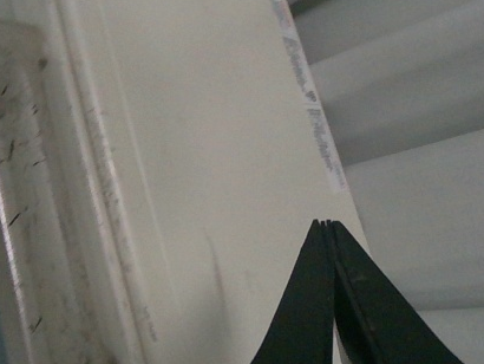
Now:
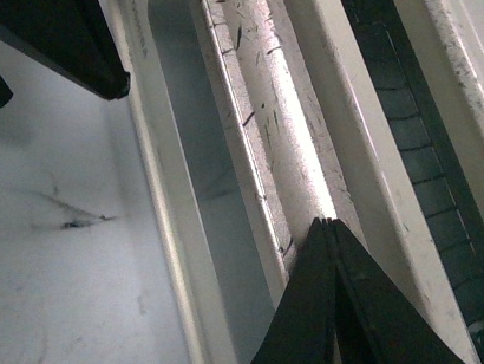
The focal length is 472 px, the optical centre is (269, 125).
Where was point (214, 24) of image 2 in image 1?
moved
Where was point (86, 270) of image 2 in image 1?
out of view
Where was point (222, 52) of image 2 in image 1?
moved
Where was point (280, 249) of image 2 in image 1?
moved
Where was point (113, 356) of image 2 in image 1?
out of view
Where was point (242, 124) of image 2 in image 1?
moved
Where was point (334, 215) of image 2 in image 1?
moved
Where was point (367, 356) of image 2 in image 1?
on the gripper
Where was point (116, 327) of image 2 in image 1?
out of view
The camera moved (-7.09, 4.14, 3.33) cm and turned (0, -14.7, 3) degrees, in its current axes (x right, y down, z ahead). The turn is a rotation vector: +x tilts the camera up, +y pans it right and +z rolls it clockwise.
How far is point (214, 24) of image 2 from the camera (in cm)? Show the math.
In image 1: it moved, so can't triangulate
Depth by eye ≈ 10.4 cm
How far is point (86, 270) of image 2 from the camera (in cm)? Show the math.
In image 1: out of view, so can't triangulate
Depth by eye ≈ 21.7 cm
